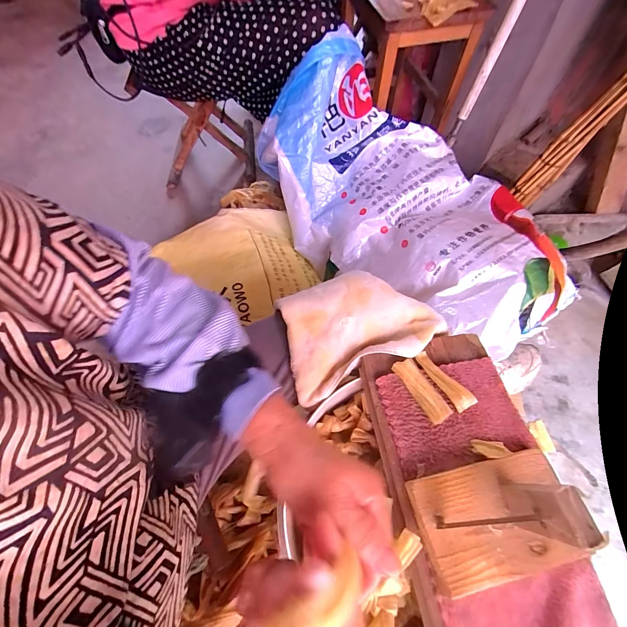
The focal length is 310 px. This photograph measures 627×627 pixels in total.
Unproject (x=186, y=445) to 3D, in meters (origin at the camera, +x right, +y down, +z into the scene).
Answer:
(-0.093, 0.097, 0.228)

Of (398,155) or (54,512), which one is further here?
(398,155)

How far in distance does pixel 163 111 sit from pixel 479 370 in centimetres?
137.1

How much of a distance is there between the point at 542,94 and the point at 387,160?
0.505 m

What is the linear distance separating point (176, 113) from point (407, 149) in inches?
35.52

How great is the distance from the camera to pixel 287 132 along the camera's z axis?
0.605m

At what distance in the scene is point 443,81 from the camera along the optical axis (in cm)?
82.9

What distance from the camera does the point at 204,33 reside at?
0.599m

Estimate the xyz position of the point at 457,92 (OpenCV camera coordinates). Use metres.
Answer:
(0.373, -0.571, 0.806)

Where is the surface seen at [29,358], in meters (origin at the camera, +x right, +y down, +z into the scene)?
(-0.175, 0.028, 0.192)

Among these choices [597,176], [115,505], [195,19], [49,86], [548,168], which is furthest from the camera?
[49,86]

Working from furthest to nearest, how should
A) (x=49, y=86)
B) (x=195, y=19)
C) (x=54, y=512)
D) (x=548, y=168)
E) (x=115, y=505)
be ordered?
(x=49, y=86) > (x=548, y=168) > (x=195, y=19) > (x=115, y=505) > (x=54, y=512)

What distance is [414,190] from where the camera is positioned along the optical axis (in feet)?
2.100

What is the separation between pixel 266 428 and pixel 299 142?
1.846 feet

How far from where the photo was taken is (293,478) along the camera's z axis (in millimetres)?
207

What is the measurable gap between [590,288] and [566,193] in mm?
317

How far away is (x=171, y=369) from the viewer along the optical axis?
249 mm

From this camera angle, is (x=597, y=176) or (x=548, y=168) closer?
(x=548, y=168)

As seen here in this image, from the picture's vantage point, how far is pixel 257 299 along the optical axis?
0.671 m

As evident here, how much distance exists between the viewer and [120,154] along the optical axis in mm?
1217

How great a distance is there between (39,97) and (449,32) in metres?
1.615

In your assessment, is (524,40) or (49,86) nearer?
(524,40)

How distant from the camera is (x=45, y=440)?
183 millimetres
